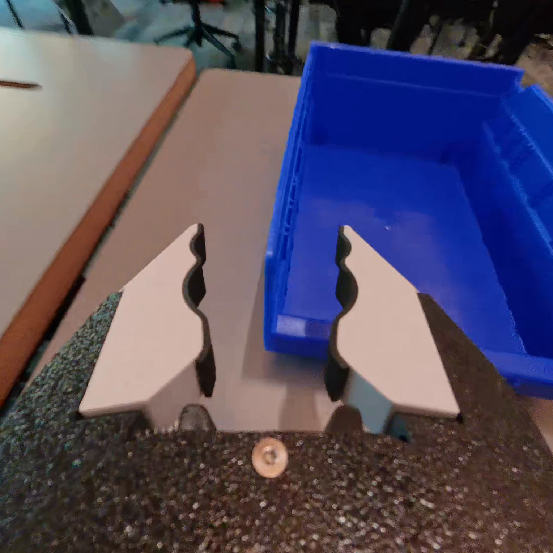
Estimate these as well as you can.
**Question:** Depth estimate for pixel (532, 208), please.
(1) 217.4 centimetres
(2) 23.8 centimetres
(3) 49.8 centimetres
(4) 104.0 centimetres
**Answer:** (2)

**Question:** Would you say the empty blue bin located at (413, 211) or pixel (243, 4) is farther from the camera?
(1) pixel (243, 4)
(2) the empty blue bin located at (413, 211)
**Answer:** (1)

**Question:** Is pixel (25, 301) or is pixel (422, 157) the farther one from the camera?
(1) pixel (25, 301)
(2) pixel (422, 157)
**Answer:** (2)

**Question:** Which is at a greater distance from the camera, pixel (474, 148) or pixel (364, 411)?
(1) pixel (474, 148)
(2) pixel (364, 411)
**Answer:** (1)

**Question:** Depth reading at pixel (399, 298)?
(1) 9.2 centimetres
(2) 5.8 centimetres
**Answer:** (1)

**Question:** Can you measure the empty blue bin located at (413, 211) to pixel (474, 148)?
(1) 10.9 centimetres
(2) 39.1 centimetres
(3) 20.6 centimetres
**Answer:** (1)

